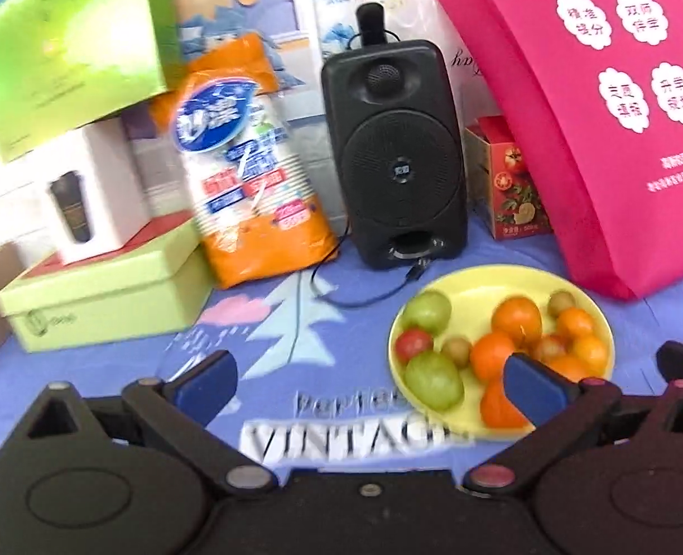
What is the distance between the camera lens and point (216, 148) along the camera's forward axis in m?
0.421

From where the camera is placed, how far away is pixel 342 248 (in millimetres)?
507

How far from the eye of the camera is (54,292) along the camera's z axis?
400mm

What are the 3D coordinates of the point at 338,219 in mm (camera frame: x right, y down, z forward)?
(-3, -76, 544)

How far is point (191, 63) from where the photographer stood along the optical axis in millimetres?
431

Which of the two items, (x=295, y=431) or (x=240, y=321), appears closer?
(x=295, y=431)

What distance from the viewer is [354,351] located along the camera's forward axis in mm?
357

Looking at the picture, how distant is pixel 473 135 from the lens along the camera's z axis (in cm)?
44.3

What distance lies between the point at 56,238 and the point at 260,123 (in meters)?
0.289

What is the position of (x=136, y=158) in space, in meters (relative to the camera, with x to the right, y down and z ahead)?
(-0.276, -0.154, 0.491)

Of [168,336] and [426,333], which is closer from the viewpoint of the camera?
[426,333]

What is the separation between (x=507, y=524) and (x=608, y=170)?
0.351 m

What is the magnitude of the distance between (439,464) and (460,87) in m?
0.430

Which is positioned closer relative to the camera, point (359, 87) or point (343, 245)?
point (359, 87)

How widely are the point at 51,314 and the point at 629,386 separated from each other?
595mm

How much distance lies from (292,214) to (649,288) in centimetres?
37.2

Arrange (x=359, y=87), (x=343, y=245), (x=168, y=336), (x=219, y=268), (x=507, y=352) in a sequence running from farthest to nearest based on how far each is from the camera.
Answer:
1. (x=343, y=245)
2. (x=219, y=268)
3. (x=168, y=336)
4. (x=359, y=87)
5. (x=507, y=352)

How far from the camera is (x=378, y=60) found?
1.143 ft

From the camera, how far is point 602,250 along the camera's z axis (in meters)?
0.298

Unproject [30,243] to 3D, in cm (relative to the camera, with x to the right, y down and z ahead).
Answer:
(-51.5, -4.6, 54.5)

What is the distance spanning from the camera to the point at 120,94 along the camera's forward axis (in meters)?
0.366

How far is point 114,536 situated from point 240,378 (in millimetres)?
322

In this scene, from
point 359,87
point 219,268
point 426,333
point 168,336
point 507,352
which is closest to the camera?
point 507,352
